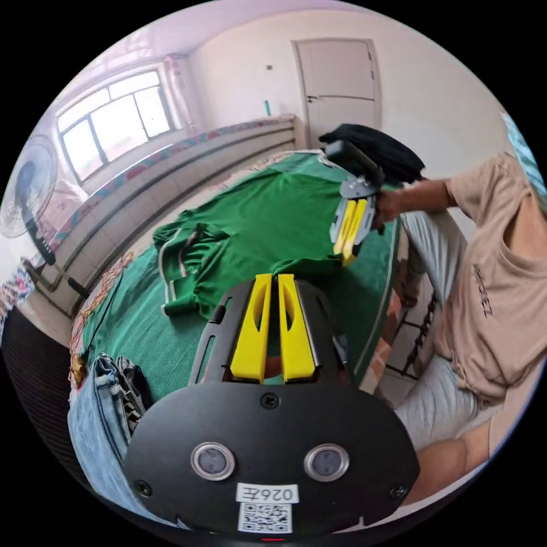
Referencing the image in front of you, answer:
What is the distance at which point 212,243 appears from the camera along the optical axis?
1.502 ft

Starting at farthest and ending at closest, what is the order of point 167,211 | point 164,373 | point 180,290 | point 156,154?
point 167,211 > point 156,154 > point 180,290 > point 164,373

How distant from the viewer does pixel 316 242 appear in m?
0.411

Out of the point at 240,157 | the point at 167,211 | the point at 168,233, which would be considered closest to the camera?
the point at 168,233

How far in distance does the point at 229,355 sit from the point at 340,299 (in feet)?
0.917

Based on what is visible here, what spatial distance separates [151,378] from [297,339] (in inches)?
15.42

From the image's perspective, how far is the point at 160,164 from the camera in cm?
85.7

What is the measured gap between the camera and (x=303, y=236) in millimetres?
430

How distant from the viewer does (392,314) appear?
28.3 centimetres

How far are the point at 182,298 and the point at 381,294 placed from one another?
437mm

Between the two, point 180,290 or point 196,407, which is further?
point 180,290

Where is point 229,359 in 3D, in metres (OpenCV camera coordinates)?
(-0.021, 0.037, 0.065)

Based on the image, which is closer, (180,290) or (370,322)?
(370,322)

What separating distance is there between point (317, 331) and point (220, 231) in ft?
1.458

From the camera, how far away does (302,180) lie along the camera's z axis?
64.8 centimetres

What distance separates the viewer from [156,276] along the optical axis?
0.443 meters

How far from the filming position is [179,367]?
268 millimetres

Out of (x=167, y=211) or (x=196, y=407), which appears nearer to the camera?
(x=196, y=407)

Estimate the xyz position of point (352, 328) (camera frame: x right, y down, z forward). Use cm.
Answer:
(14.2, 9.2, 26.5)

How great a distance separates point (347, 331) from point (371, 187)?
0.252 metres

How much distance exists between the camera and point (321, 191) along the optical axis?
57.5 cm

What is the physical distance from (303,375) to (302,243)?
0.381 m

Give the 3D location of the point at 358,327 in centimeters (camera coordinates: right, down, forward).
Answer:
(15.2, 9.2, 26.4)
